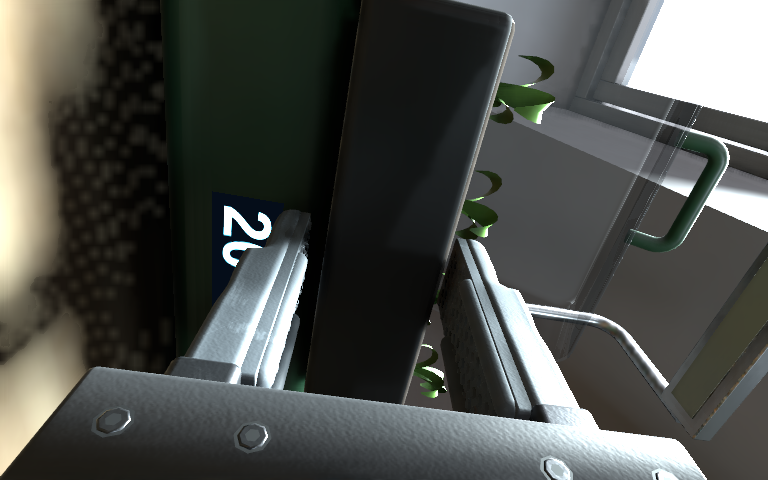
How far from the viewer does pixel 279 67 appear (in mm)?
131

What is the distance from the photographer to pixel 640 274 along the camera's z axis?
2.258 ft

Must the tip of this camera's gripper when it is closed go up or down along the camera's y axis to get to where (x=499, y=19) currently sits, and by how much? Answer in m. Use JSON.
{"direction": "up", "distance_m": 0.062}

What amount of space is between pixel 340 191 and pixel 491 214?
5.6cm

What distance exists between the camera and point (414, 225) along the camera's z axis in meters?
0.129

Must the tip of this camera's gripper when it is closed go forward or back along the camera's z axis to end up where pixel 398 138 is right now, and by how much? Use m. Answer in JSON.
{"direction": "back", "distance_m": 0.036}

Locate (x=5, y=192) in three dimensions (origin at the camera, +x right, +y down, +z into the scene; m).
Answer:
(-0.084, -0.011, 0.094)

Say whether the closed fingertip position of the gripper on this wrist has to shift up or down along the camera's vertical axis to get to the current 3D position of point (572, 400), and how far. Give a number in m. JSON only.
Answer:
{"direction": "down", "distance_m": 0.027}

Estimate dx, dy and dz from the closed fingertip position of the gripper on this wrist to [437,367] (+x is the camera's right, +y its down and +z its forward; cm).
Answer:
(15.9, 36.7, 108.8)

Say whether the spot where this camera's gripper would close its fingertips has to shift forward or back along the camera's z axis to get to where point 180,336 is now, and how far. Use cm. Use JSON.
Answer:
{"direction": "forward", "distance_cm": 2.9}

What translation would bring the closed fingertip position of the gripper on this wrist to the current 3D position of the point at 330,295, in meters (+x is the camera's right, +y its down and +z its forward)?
(-0.016, 0.012, -0.013)

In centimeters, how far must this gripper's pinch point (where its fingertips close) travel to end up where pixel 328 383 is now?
5.0

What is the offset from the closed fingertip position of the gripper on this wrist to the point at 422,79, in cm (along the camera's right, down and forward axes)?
(1.2, -4.9, -4.3)

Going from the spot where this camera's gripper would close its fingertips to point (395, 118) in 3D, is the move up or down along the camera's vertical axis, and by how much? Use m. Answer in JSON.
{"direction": "up", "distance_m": 0.040}

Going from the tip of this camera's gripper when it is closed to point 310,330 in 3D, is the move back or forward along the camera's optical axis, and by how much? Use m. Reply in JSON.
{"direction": "forward", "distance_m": 0.033}

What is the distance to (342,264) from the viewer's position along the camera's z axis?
13.5 cm

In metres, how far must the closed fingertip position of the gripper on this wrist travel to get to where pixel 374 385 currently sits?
0.048

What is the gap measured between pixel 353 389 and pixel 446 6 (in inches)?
5.09

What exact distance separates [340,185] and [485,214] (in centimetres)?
5.6

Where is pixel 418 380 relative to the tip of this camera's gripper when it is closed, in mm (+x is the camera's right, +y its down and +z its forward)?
(112, 440, 1191)
